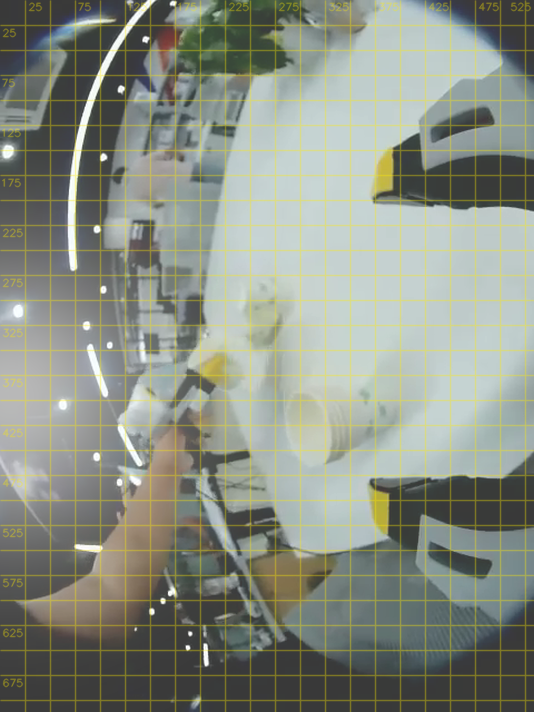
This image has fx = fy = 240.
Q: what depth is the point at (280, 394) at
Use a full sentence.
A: In this image, the depth of the point at (280, 394) is roughly 465 millimeters.
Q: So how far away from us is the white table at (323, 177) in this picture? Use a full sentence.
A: Relative to the camera, the white table at (323, 177) sits at a depth of 293 millimeters.
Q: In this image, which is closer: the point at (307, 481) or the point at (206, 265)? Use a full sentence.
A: Looking at the point at (307, 481) and the point at (206, 265), what sits nearer the lens is the point at (307, 481).
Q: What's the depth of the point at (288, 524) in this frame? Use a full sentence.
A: The distance from the camera to the point at (288, 524) comes out to 457 millimeters.
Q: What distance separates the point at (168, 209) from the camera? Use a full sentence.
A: The point at (168, 209) appears at a camera distance of 916 millimeters.
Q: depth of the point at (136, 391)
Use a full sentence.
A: The z-distance from the camera to the point at (136, 391) is 329 millimeters.
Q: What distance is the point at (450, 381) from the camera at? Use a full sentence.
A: Relative to the camera, the point at (450, 381) sits at a depth of 162 millimeters.
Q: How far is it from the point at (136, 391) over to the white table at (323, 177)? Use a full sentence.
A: In the real scene, the point at (136, 391) and the white table at (323, 177) are separated by 448 millimeters, point to point.
